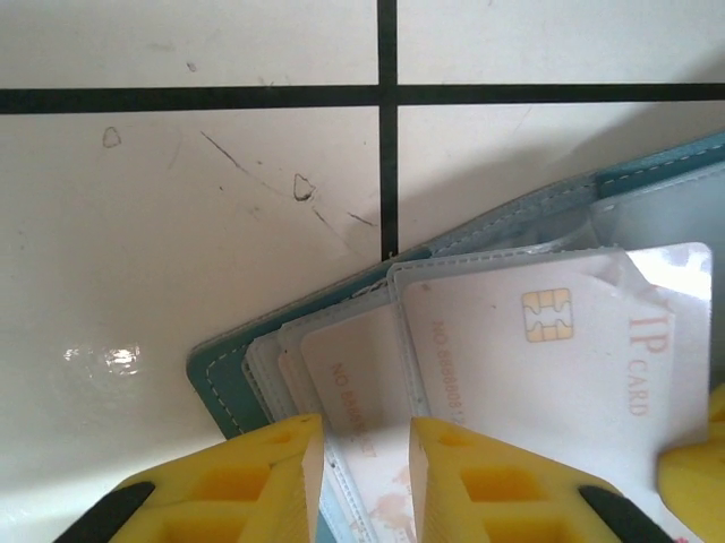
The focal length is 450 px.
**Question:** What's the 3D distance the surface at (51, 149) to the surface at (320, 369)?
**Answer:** 6.4 centimetres

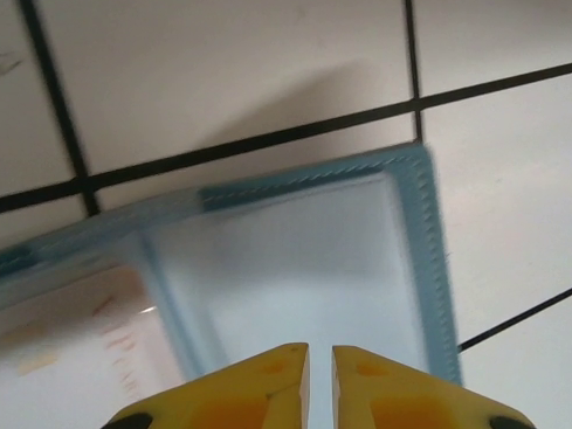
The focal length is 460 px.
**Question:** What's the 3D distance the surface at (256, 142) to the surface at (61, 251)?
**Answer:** 5.6 centimetres

